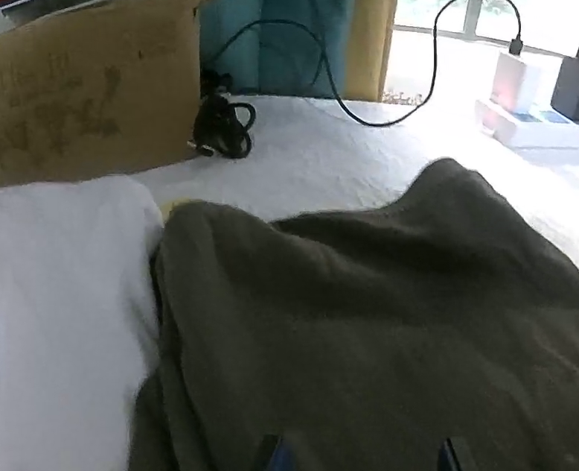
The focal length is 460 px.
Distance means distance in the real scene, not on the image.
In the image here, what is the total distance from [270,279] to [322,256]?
28 mm

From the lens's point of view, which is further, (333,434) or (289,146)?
(289,146)

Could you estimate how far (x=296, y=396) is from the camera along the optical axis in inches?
5.94

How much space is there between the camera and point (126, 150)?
1.030 ft

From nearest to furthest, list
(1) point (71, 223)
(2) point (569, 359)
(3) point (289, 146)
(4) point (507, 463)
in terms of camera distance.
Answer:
1. (4) point (507, 463)
2. (2) point (569, 359)
3. (1) point (71, 223)
4. (3) point (289, 146)

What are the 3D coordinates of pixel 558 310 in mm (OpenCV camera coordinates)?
(117, 29, 174)

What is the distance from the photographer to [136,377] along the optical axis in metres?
0.165

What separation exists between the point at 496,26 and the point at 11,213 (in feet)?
7.045

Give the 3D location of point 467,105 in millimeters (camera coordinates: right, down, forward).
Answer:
(192, -154, 475)

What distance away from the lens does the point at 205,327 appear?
0.160 m

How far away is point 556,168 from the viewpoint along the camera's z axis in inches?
14.59

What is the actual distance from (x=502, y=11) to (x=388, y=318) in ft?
6.998

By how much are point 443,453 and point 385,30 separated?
1.302 ft

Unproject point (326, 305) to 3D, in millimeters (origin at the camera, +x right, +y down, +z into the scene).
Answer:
(15, 29, 185)

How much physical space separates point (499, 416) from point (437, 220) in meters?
0.100

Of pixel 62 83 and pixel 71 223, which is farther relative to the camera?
pixel 62 83

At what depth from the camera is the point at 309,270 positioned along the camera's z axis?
193mm

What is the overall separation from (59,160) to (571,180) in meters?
0.413

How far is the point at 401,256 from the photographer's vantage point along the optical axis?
0.206 metres

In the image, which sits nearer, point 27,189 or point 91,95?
point 27,189

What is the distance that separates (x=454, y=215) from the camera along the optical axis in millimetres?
208

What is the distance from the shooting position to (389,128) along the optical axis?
402 millimetres

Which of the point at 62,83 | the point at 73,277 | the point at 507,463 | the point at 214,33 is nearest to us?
the point at 507,463
